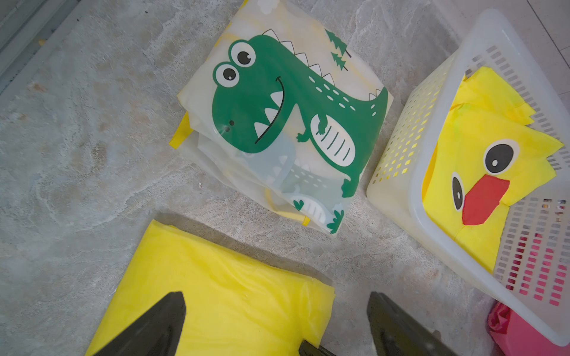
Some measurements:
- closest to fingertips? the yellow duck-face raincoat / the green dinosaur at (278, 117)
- the green dinosaur
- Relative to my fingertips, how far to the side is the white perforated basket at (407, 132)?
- 164 mm right
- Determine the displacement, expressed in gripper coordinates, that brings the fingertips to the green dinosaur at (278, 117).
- 1 mm left / 52 mm up / 151 mm forward
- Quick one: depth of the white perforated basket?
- 254 mm
